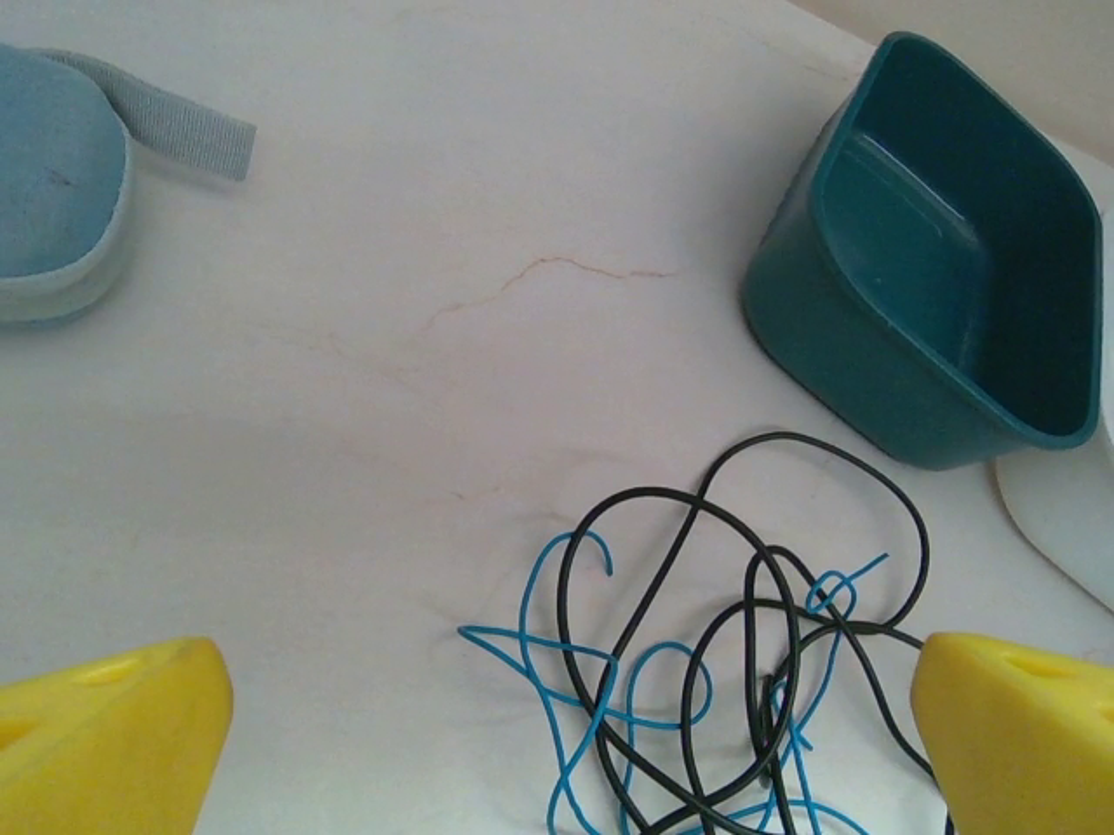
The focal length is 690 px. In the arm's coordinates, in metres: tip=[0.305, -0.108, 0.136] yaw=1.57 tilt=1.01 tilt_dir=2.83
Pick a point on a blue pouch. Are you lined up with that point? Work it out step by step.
Blue pouch: at (75, 113)
Where the gripper would land if lowered straight down: (381, 729)
Offset right in the image ≈ -0.110 m
Offset up in the image ≈ 0.148 m
Image right, in the arm's axes = (cos(yaw), sin(yaw)) = (cos(1.57), sin(1.57)) = (0.001, 1.000)
Image up, in the arm's axes = (-sin(yaw), cos(yaw)) = (-1.000, 0.001)
Move = offset right * image right + offset up * image up = -0.110 * (0.001, 1.000) + 0.148 * (-1.000, 0.001) = (-0.148, -0.110) m
Goal = tip + move = (0.305, -0.108) + (-0.148, -0.110) = (0.157, -0.218) m
Length of the move = sqrt((-0.148)^2 + (-0.110)^2) = 0.184 m
Lined up (within 0.02 m)? 0.184 >= 0.02, so no
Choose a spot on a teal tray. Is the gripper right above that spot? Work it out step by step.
Teal tray: at (923, 286)
Where the gripper would land if lowered straight down: (381, 729)
Offset right in the image ≈ 0.284 m
Offset up in the image ≈ 0.239 m
Image right, in the arm's axes = (cos(yaw), sin(yaw)) = (cos(1.57), sin(1.57)) = (0.001, 1.000)
Image up, in the arm's axes = (-sin(yaw), cos(yaw)) = (-1.000, 0.001)
Move = offset right * image right + offset up * image up = 0.284 * (0.001, 1.000) + 0.239 * (-1.000, 0.001) = (-0.239, 0.284) m
Goal = tip + move = (0.305, -0.108) + (-0.239, 0.284) = (0.066, 0.176) m
Length of the move = sqrt((-0.239)^2 + 0.284^2) = 0.371 m
Lined up (within 0.02 m)? 0.371 >= 0.02, so no
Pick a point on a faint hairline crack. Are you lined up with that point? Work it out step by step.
Faint hairline crack: at (550, 260)
Where the gripper would land if lowered straight down: (381, 729)
Offset right in the image ≈ 0.049 m
Offset up in the image ≈ 0.180 m
Image right, in the arm's axes = (cos(yaw), sin(yaw)) = (cos(1.57), sin(1.57)) = (0.001, 1.000)
Image up, in the arm's axes = (-sin(yaw), cos(yaw)) = (-1.000, 0.001)
Move = offset right * image right + offset up * image up = 0.049 * (0.001, 1.000) + 0.180 * (-1.000, 0.001) = (-0.180, 0.049) m
Goal = tip + move = (0.305, -0.108) + (-0.180, 0.049) = (0.125, -0.059) m
Length of the move = sqrt((-0.180)^2 + 0.049^2) = 0.187 m
Lined up (within 0.02 m)? 0.187 >= 0.02, so no
